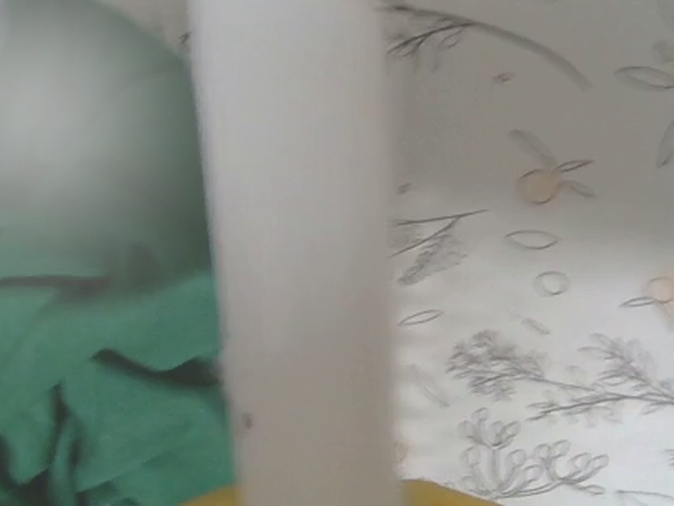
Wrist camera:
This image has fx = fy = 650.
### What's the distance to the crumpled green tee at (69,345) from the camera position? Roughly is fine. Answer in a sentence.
The crumpled green tee at (69,345) has a depth from the camera of 180 millimetres.

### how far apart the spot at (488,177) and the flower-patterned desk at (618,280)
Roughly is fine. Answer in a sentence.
The estimated distance from the flower-patterned desk at (618,280) to the spot at (488,177) is 37 millimetres.

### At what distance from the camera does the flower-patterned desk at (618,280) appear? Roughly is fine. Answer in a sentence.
The camera sees the flower-patterned desk at (618,280) at a depth of 146 millimetres.

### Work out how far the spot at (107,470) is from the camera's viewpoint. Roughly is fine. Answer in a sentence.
The camera sees the spot at (107,470) at a depth of 194 millimetres.

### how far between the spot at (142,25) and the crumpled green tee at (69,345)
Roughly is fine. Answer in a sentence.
In the real scene, the spot at (142,25) and the crumpled green tee at (69,345) are separated by 90 millimetres, point to point.

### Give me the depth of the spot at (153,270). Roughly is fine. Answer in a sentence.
In this image, the depth of the spot at (153,270) is roughly 171 millimetres.

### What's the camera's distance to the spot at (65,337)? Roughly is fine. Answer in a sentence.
The range from the camera to the spot at (65,337) is 178 millimetres.

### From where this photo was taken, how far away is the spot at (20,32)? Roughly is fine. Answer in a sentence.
The estimated depth of the spot at (20,32) from the camera is 178 millimetres.

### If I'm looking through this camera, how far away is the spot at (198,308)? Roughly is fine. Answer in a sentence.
The depth of the spot at (198,308) is 173 millimetres.

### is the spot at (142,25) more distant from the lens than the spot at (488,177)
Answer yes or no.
yes

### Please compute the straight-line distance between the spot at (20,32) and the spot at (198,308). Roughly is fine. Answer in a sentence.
Going straight from the spot at (20,32) to the spot at (198,308) covers 92 millimetres.

